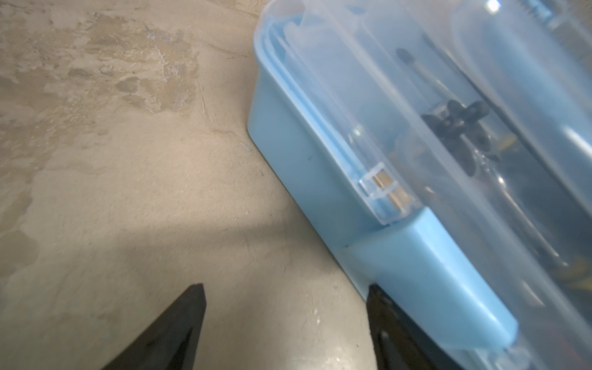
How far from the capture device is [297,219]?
0.15 m

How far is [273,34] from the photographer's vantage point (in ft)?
0.33

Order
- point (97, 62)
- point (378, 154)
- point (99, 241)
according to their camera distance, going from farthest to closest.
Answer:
point (97, 62)
point (99, 241)
point (378, 154)

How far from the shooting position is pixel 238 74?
7.16 inches

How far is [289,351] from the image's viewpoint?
121 millimetres

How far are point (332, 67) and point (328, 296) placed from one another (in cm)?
13.0

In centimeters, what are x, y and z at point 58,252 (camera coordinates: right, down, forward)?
(-11.3, 3.5, 10.3)

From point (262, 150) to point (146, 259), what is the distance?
0.09 metres

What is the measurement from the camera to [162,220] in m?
0.12

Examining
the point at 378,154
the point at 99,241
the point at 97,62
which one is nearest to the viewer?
the point at 378,154

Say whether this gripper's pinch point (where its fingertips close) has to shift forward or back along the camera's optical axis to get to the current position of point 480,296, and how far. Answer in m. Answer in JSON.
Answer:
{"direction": "back", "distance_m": 0.020}

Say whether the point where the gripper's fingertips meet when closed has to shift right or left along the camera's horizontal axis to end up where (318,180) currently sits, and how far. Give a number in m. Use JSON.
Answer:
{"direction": "right", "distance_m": 0.019}

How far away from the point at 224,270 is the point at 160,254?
0.04m

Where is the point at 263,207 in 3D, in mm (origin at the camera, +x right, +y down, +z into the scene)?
(-15, 19, 146)

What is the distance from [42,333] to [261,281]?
10.1cm

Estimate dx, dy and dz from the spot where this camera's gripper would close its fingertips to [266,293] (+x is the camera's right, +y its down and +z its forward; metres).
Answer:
(-0.010, 0.015, 0.034)

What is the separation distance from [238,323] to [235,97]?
0.15 meters

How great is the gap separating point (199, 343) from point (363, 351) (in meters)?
0.10

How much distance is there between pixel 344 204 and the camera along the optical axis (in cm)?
10.6

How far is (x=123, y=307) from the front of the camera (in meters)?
0.10

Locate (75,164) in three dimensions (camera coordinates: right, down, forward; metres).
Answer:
(-0.121, -0.008, 0.119)

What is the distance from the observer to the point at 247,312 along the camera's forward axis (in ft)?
0.40

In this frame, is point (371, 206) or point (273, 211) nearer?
point (371, 206)

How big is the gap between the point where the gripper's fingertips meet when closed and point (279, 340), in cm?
4.6

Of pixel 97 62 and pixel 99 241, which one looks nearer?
pixel 99 241

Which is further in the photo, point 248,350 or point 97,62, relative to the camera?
point 97,62

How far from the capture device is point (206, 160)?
0.476 feet
